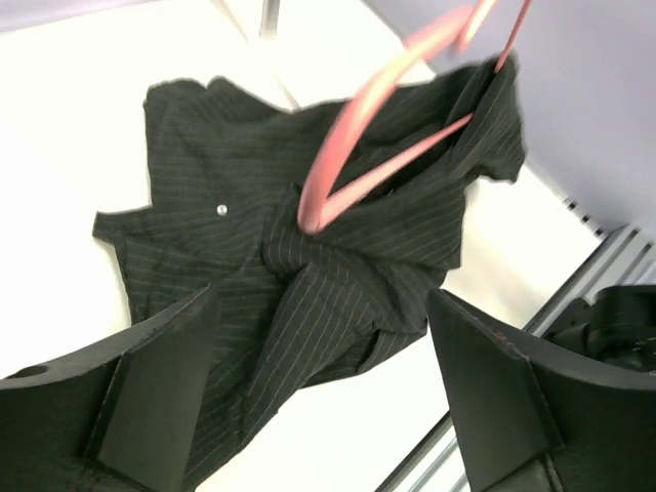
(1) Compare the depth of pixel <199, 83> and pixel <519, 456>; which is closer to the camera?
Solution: pixel <519, 456>
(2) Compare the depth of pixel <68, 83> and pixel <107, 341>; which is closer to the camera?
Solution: pixel <107, 341>
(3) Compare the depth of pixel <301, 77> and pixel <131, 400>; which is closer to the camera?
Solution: pixel <131, 400>
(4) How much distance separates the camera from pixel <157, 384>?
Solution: 9.7 centimetres
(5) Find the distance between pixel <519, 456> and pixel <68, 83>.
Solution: 61.3 centimetres
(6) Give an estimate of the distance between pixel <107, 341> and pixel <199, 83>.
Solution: 53.0 centimetres
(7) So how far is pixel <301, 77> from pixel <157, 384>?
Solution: 59.2 centimetres
